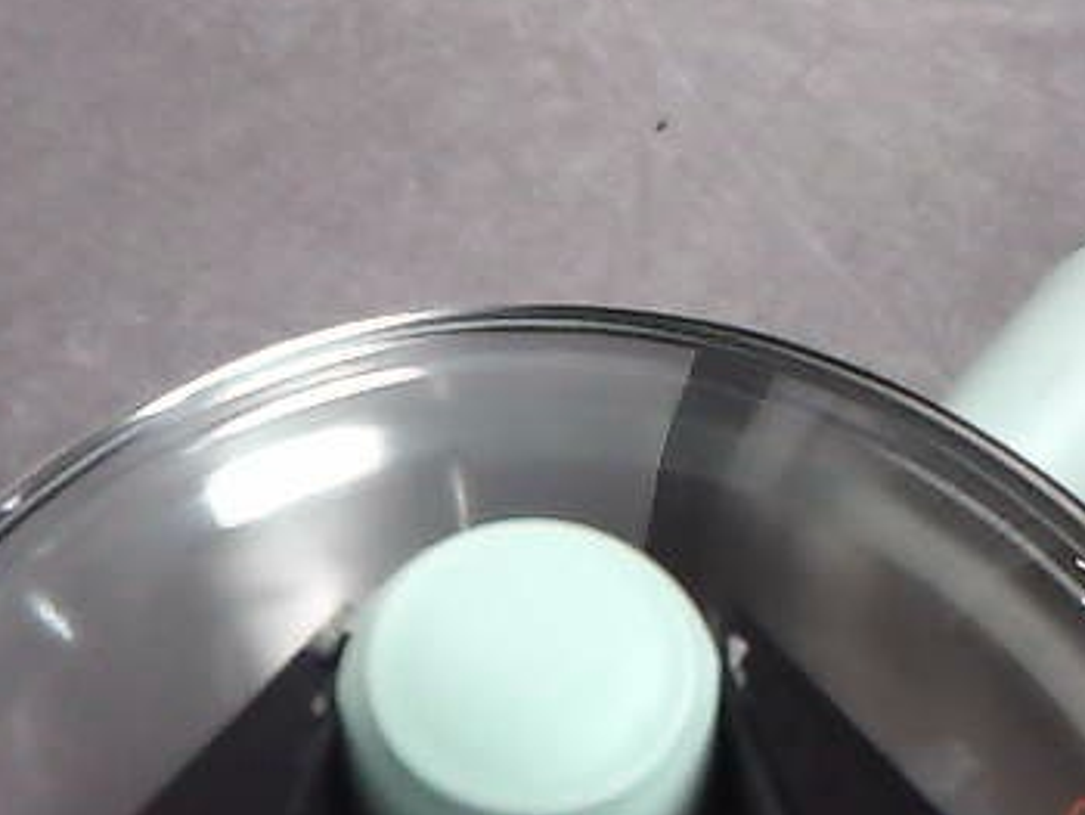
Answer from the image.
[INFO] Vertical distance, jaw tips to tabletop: 17.4 centimeters.
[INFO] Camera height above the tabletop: 28.3 centimeters.
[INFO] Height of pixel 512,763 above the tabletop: 18.8 centimeters.
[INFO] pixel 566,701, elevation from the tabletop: 18.8 centimeters.
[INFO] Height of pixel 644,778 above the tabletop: 18.7 centimeters.
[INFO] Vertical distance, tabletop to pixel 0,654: 14.3 centimeters.
